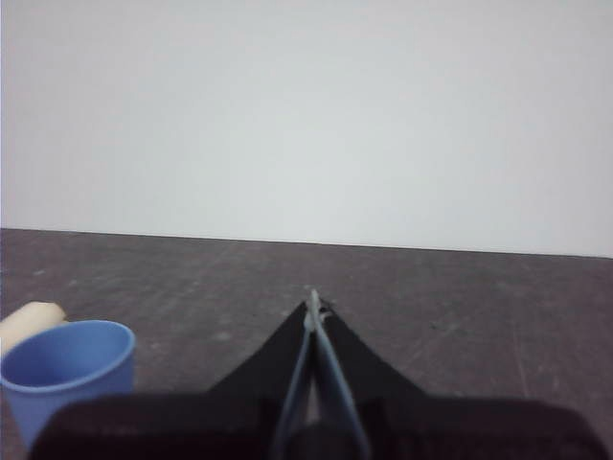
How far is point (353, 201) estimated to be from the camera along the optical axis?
30.47 inches

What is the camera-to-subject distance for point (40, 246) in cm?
78.1

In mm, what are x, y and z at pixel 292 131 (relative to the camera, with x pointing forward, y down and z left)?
(749, -169, 37)

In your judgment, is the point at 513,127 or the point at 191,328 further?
the point at 513,127

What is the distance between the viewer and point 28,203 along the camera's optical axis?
862 millimetres

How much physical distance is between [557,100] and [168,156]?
66.2 centimetres

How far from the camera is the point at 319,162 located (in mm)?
760

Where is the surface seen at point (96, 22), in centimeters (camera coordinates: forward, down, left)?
(73.3, -34.9, 36.8)

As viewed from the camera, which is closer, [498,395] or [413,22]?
[498,395]

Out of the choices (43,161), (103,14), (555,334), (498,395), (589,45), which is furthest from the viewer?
(43,161)

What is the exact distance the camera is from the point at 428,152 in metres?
0.730

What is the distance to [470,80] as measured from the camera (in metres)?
0.687

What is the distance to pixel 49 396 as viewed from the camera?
25.4 centimetres

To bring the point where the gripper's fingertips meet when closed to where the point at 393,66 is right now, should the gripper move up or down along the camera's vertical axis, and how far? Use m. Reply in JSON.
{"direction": "up", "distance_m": 0.286}

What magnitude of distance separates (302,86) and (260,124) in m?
0.097

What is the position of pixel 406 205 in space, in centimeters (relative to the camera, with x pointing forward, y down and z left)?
(76.3, -4.1, -16.4)

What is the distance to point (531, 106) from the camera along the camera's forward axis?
0.686 meters

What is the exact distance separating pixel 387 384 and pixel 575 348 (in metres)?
0.490

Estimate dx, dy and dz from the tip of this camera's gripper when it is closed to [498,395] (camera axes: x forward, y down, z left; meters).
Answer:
(0.272, 0.130, -0.172)

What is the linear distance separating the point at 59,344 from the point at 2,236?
0.660 m

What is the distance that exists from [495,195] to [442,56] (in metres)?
0.247

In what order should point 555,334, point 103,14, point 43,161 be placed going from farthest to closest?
point 43,161 > point 103,14 > point 555,334

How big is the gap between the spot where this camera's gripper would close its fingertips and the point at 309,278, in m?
0.525

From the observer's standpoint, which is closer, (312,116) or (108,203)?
(312,116)

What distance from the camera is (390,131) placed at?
2.387 feet

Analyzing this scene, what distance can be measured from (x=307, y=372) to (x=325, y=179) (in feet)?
2.187

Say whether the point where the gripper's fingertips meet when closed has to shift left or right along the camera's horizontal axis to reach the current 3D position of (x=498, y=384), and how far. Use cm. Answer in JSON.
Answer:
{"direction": "right", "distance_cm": 17.8}
